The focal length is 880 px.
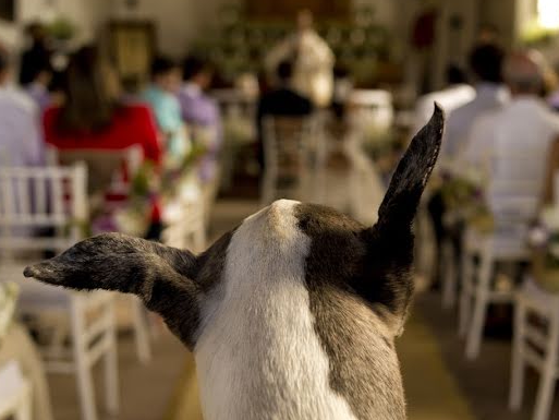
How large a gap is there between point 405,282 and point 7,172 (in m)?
2.45

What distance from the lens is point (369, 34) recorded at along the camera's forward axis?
14.0 meters

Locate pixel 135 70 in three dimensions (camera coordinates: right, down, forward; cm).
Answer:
(-231, -224, 1419)

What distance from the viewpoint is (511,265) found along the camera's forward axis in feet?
14.6

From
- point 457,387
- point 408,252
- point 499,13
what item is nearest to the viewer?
point 408,252

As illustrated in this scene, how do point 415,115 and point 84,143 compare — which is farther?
point 415,115

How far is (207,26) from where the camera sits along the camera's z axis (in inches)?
597

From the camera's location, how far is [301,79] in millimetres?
11465

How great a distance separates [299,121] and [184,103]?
4.59 feet

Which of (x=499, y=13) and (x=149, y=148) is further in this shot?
(x=499, y=13)

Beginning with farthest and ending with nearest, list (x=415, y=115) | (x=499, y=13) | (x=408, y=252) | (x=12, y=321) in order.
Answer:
(x=499, y=13) → (x=415, y=115) → (x=12, y=321) → (x=408, y=252)

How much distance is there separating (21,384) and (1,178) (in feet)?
3.43

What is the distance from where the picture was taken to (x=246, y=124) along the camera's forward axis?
32.9 ft

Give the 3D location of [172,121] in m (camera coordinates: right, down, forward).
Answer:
(-0.72, -0.59, 5.92)

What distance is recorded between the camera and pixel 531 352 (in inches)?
133

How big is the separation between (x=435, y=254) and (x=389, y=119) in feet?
12.1

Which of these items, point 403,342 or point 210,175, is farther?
point 210,175

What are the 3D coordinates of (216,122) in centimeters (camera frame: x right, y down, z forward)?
(-54, -74, 750)

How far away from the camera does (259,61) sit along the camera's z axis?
1368 cm

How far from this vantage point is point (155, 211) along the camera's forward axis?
363 cm

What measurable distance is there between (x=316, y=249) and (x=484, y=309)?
11.3 ft

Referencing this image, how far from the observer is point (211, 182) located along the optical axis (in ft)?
22.3

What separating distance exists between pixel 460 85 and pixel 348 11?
28.9 ft
